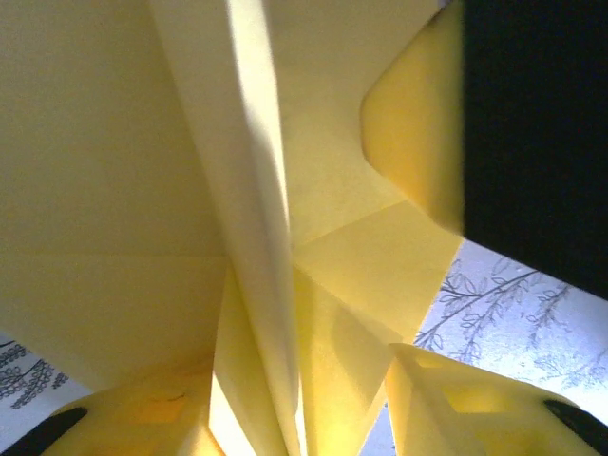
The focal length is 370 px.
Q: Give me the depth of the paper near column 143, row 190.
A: Roughly 3.4 in.
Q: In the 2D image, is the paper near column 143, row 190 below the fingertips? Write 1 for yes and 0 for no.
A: 0.
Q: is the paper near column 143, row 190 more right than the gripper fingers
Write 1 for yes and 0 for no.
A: 0
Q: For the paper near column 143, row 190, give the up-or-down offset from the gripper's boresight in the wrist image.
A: 1.6 in up relative to the gripper axis.
